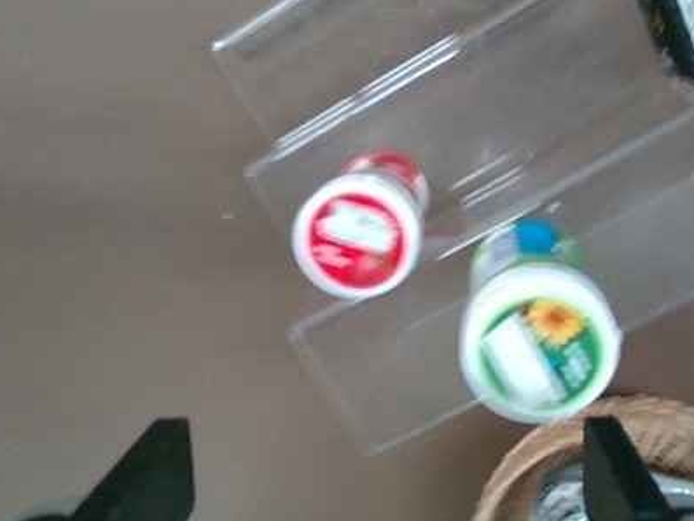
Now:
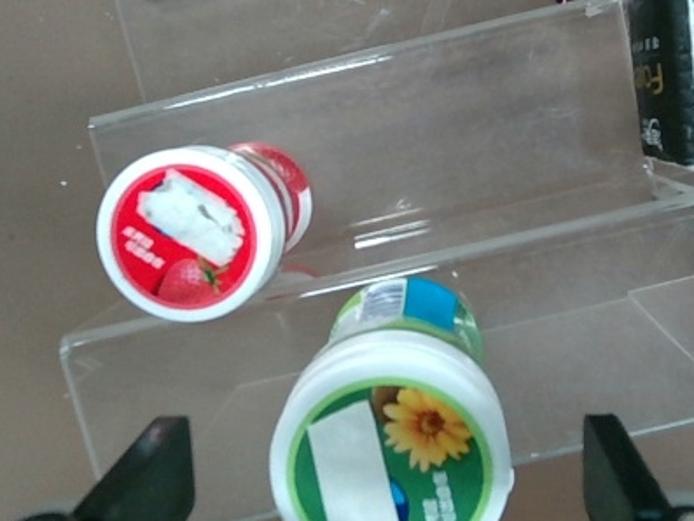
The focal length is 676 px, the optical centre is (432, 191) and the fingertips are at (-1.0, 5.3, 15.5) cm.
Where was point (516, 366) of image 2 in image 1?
[609, 260]
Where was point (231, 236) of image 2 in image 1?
[388, 231]
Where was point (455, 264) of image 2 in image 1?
[545, 203]
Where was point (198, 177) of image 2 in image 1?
[353, 199]
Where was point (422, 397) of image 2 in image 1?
[547, 303]
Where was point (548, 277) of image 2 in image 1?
[614, 192]
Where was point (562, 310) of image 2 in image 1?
[632, 209]
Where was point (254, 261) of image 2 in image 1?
[408, 243]
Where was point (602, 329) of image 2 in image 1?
[665, 216]
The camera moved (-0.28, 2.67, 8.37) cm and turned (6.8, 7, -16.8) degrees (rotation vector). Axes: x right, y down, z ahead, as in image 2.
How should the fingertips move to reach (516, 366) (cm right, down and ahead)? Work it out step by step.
In image 1: (609, 260)
Lens distortion: small
Without the rotation = (609, 260) rotated by (-6.8, -7, 16.8) degrees = (488, 376)
Parallax in x = 488 - 516 = -28 px
Pixels from centre = 488 - 432 = 56 px
Depth = (focal length * move right - pixels from centre * move ahead) / parallax = (676 * (-0.28) - 56 * 8.37) / (-28) = (-189.28 - 468.72) / (-28) = -658 / (-28) = 23.5 cm
Right of the camera = (x - centre x) * depth / focal length = (516 - 432) * 23.5 / 676 = 2.9 cm
Down from the camera = (y - centre y) * depth / focal length = (366 - 191) * 23.5 / 676 = 6.1 cm
Offset = (right, down, depth) - fingertips = (2.9, 6.1, 23.5) - (-1.0, 5.3, 15.5) = (3.9, 0.8, 8.0) cm
Between the fingers? no
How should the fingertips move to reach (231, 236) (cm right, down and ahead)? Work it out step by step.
In image 1: (388, 231)
Lens distortion: small
Without the rotation = (388, 231) rotated by (-6.8, -7, 16.8) degrees = (282, 285)
Parallax in x = 282 - 231 = 51 px
Pixels from centre = 282 - 432 = -150 px
Depth = (focal length * move right - pixels from centre * move ahead) / parallax = (676 * (-0.28) - (-150) * 8.37) / 51 = (-189.28 - (-1255.5)) / 51 = 1066.22 / 51 = 20.9 cm
Right of the camera = (x - centre x) * depth / focal length = (231 - 432) * 20.9 / 676 = -6.2 cm
Down from the camera = (y - centre y) * depth / focal length = (236 - 191) * 20.9 / 676 = 1.4 cm
Offset = (right, down, depth) - fingertips = (-6.2, 1.4, 20.9) - (-1.0, 5.3, 15.5) = (-5.2, -3.9, 5.4) cm
Between the fingers? no
